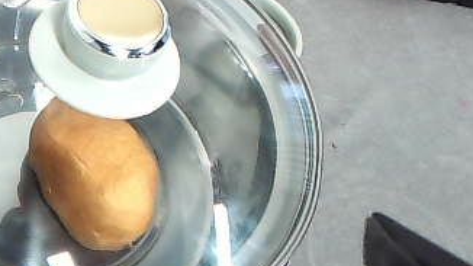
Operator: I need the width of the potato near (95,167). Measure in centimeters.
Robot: 6.8 centimeters
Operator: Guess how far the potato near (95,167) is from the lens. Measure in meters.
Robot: 0.347 meters
